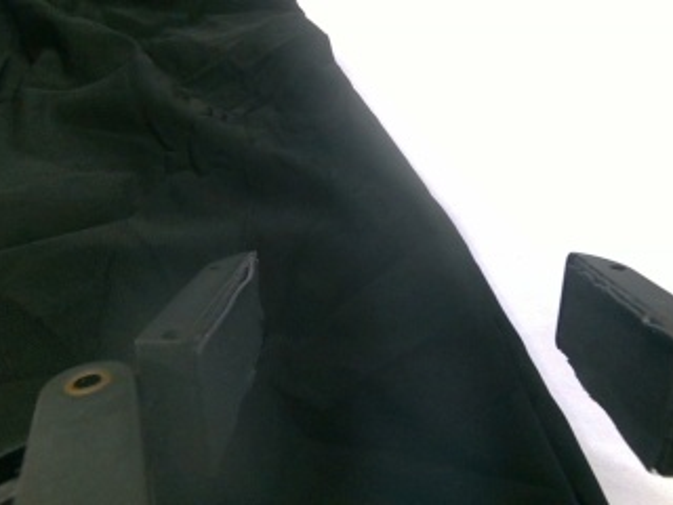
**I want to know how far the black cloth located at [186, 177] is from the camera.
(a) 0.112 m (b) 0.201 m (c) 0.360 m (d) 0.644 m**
b

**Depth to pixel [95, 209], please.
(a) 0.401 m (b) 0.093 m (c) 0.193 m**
c

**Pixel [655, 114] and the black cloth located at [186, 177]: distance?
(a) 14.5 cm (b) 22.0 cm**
b

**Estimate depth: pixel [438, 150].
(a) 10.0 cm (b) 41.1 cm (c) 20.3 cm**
c

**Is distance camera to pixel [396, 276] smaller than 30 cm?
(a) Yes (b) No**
a

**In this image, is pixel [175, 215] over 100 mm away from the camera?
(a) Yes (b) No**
a

